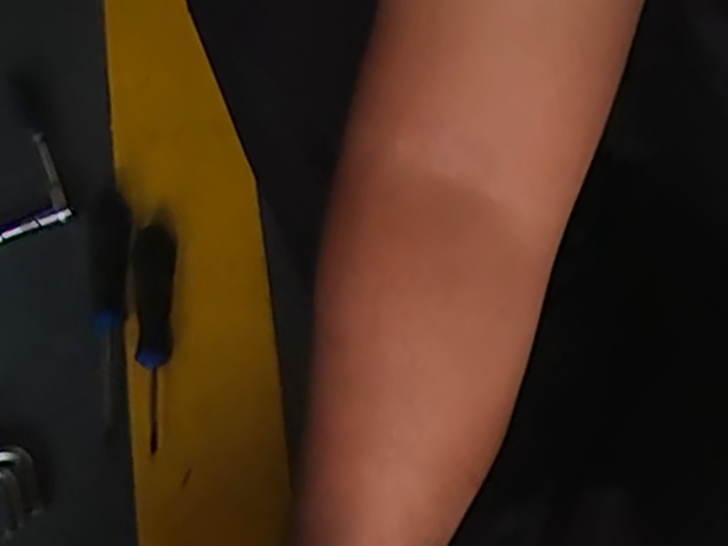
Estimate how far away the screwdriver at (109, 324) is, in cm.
59.8
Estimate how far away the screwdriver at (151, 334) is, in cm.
58.4
